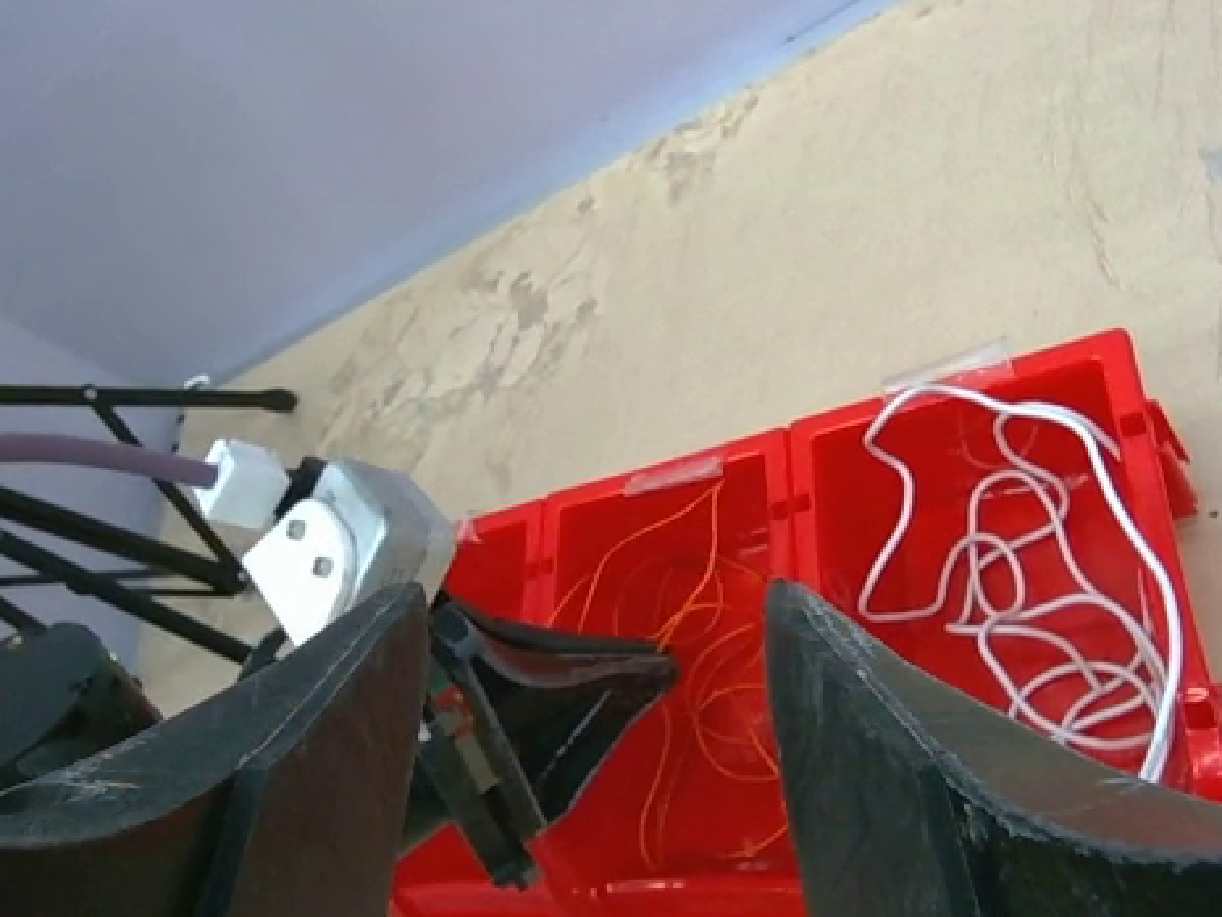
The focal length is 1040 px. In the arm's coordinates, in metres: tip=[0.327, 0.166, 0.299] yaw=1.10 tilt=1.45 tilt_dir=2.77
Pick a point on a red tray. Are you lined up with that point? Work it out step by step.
Red tray: at (674, 847)
Spot straight below the gripper: (1144, 879)
Offset right in the picture ≈ -0.179 m
Offset up in the picture ≈ 0.031 m
Picture right, in the arm's axes = (cos(yaw), sin(yaw)) = (cos(1.10), sin(1.10)) = (0.454, 0.891)
Picture up, in the arm's axes = (-sin(yaw), cos(yaw)) = (-0.891, 0.454)
Move = offset right × picture right + offset up × picture up = -0.179 × (0.454, 0.891) + 0.031 × (-0.891, 0.454) = (-0.109, -0.145) m
New position = tip + move = (0.327, 0.166) + (-0.109, -0.145) = (0.218, 0.021) m
Length of the move = √((-0.109)² + (-0.145)²) = 0.181 m
Lined up (within 0.02 m)? 0.181 ≥ 0.02, so no
